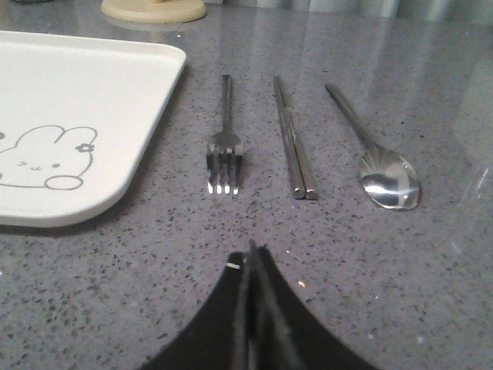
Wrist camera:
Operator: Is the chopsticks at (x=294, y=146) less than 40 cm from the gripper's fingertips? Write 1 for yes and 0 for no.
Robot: 1
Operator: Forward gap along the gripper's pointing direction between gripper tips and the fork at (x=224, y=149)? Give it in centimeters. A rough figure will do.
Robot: 13
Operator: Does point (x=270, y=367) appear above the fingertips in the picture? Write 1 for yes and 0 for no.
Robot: 0
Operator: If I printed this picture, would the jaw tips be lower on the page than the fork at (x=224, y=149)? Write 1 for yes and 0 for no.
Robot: 1
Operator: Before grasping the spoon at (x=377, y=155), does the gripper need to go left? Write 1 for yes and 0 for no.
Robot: 0
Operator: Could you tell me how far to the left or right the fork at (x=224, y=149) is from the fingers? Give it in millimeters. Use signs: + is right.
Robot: -17
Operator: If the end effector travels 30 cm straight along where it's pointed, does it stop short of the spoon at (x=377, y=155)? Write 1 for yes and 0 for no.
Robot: 0
